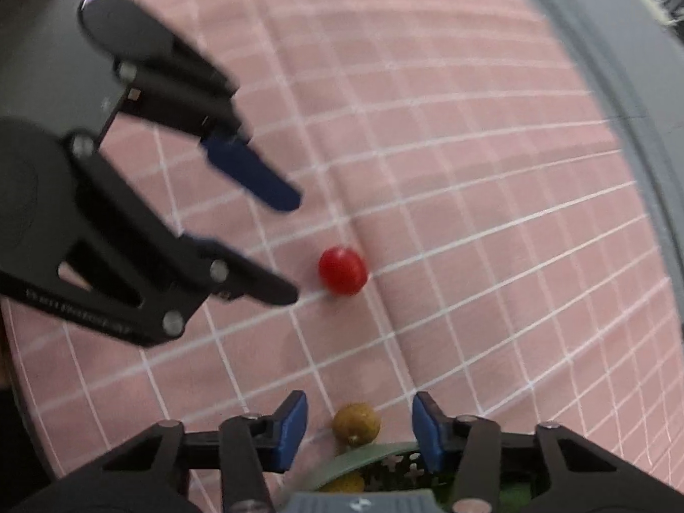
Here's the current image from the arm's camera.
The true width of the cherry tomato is 1.2 inches.
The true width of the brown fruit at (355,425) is 1.1 inches.
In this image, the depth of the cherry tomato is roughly 8.2 inches.
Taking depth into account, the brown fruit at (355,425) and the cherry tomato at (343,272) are 3.3 inches apart.
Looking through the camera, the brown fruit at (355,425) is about 7.9 inches away.
